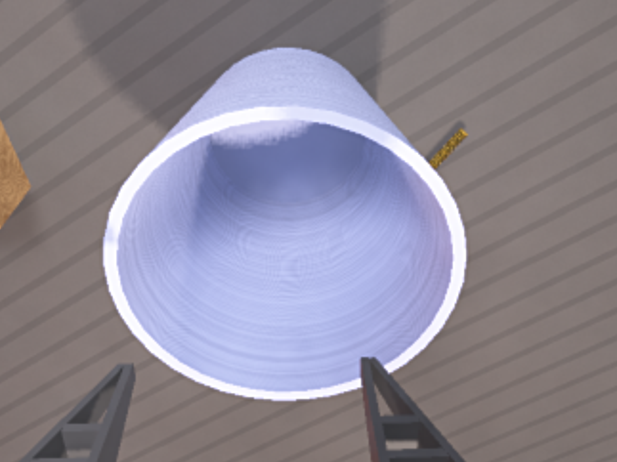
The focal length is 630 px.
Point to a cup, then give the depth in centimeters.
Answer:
(285, 235), 22.2 centimeters

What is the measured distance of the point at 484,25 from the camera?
0.204m

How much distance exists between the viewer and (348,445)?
317 mm

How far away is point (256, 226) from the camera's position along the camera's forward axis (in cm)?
22.2

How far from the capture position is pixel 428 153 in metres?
0.230

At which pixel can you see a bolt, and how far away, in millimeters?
(447, 147), 224 millimeters

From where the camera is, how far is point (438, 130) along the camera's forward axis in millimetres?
225

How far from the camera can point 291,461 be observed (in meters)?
0.322

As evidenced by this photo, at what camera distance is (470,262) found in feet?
0.844

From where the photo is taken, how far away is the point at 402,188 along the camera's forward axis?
18.5 cm
